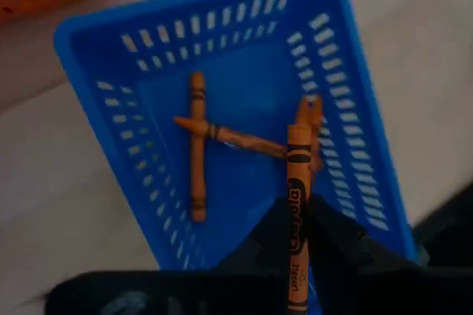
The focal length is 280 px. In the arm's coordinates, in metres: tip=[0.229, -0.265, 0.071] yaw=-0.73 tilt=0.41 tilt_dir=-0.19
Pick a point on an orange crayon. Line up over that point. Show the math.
Orange crayon: at (300, 157)
Where the gripper would land: (250, 174)
Error right in the image ≈ -0.004 m
Error up in the image ≈ 0.022 m
Image right, in the arm's axes = (cos(yaw), sin(yaw)) = (cos(-0.73), sin(-0.73)) = (0.745, -0.667)
Image up, in the arm's axes = (-sin(yaw), cos(yaw)) = (0.667, 0.745)
Move = error right × image right + error up × image up = -0.004 × (0.745, -0.667) + 0.022 × (0.667, 0.745) = (0.012, 0.019) m
Goal = tip + move = (0.229, -0.265) + (0.012, 0.019) = (0.241, -0.246) m
Distance to move = √(0.012² + 0.019²) = 0.022 m
Lined up before the move (within 0.02 m)? 0.022 ≥ 0.02, so no
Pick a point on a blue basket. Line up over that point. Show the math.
Blue basket: at (274, 48)
Where the gripper would land: (250, 174)
Error right in the image ≈ 0.016 m
Error up in the image ≈ 0.077 m
Image right, in the arm's axes = (cos(yaw), sin(yaw)) = (cos(-0.73), sin(-0.73)) = (0.745, -0.667)
Image up, in the arm's axes = (-sin(yaw), cos(yaw)) = (0.667, 0.745)
Move = error right × image right + error up × image up = 0.016 × (0.745, -0.667) + 0.077 × (0.667, 0.745) = (0.063, 0.047) m
Goal = tip + move = (0.229, -0.265) + (0.063, 0.047) = (0.292, -0.218) m
Distance to move = √(0.063² + 0.047²) = 0.079 m
Lined up before the move (within 0.02 m)? 0.079 ≥ 0.02, so no
